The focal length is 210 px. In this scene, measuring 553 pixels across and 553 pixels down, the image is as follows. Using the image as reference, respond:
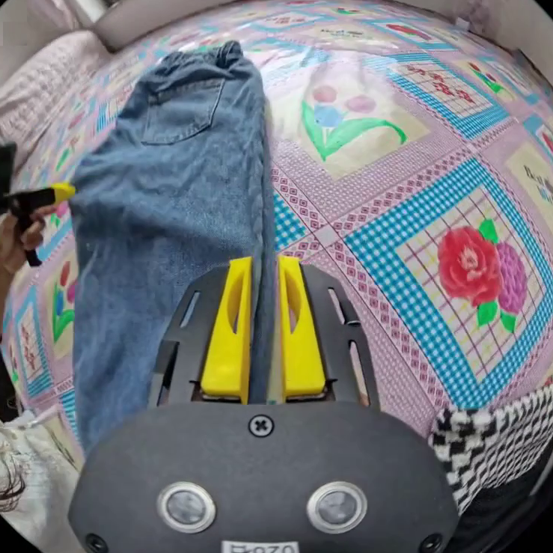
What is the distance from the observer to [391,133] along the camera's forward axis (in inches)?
7.78

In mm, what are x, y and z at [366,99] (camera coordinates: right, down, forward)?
(127, -241, 213)

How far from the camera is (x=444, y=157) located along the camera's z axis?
0.18m

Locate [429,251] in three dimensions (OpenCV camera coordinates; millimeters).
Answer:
(146, -22, 170)

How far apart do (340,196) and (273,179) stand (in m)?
0.07

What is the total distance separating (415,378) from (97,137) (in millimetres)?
711

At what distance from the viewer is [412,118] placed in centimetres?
19.7

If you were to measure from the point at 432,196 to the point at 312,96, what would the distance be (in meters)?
0.21

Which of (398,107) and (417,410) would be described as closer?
(417,410)

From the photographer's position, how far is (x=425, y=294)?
164 mm

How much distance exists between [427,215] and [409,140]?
103 mm

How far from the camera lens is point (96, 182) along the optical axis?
7.90 inches

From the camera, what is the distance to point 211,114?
0.23 metres

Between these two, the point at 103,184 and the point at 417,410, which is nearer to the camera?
the point at 417,410

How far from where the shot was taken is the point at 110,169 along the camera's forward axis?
0.20 meters

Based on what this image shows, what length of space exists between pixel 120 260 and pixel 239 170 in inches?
6.51

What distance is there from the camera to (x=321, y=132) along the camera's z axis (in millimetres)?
212

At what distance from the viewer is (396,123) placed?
199 mm

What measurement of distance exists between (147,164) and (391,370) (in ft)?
1.12

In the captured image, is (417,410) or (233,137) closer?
(417,410)

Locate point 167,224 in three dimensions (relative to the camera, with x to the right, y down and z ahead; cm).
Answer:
(-11.0, -5.1, 19.1)
